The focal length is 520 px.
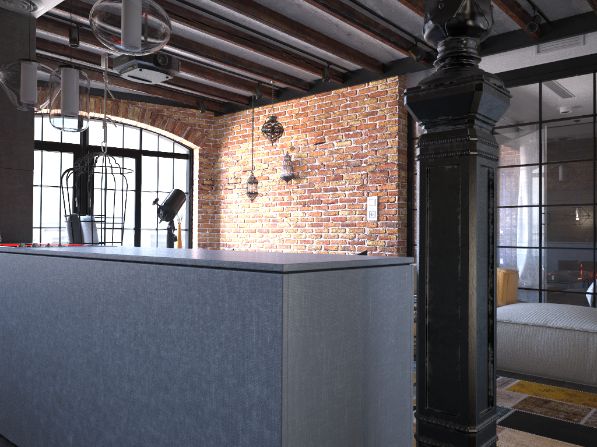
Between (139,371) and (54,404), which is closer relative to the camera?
(139,371)

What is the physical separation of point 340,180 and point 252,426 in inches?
186

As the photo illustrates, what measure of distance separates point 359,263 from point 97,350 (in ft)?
3.12

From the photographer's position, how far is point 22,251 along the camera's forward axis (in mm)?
2164

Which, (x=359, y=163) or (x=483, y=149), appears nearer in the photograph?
(x=483, y=149)

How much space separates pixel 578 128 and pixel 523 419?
289 centimetres

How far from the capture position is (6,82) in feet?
9.91

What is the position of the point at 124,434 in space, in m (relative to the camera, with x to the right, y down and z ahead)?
(-0.54, 0.65, 1.61)

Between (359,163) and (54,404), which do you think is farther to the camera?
(359,163)

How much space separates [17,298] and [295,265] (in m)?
1.55

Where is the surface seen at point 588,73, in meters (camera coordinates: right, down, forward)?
(2.45, -1.30, 4.38)

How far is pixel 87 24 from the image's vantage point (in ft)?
14.8

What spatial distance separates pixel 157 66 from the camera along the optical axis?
3.99m

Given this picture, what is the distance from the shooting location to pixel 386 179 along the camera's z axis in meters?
5.43

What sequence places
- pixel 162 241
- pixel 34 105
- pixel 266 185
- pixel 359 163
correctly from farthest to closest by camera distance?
1. pixel 162 241
2. pixel 266 185
3. pixel 359 163
4. pixel 34 105

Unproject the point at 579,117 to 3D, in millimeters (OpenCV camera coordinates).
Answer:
(2397, -937, 4414)

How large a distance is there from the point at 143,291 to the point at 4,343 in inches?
44.7

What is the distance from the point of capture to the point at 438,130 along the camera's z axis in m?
1.25

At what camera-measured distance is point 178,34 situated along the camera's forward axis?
15.4 feet

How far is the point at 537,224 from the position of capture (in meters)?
4.62

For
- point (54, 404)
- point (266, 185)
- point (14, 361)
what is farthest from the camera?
point (266, 185)

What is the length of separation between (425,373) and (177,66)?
3559mm

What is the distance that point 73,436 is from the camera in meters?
1.84
